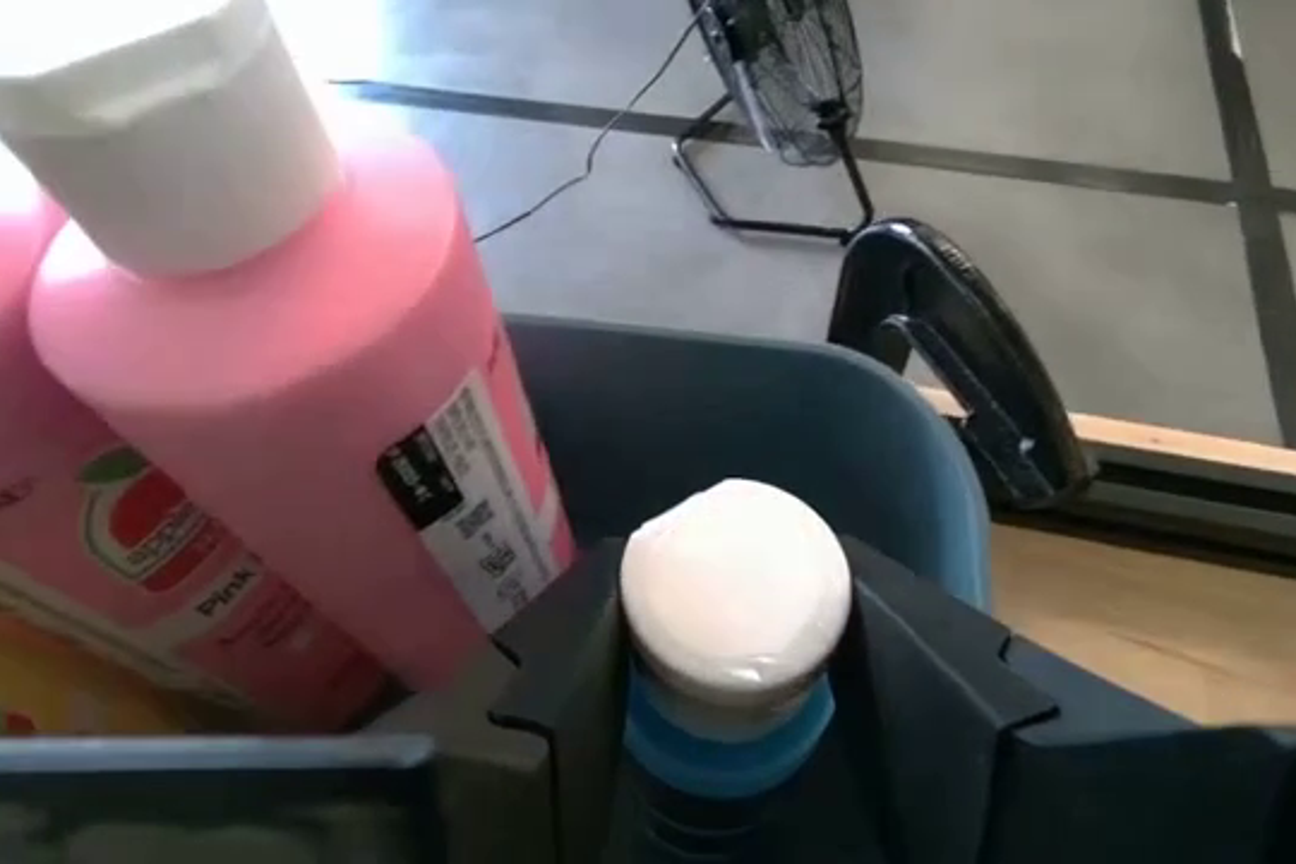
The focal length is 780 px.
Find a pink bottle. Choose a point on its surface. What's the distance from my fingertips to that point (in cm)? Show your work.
Where the fingertips would meet: at (736, 563), depth ≈ 10.9 cm
Pink bottle: at (270, 322), depth ≈ 8.1 cm
Forward = object depth - fingertip depth = 8.1 - 10.9 = -2.8 cm
Right of the fingertips ≈ -5.2 cm
Down from the fingertips ≈ -3.0 cm
Total distance = √(forward² + right² + down²) = √((-2.8)² + (-5.2)² + (-3.0)²) = 6.6 cm
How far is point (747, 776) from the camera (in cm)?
9.9
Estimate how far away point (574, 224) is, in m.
1.510
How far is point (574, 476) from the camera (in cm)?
18.9
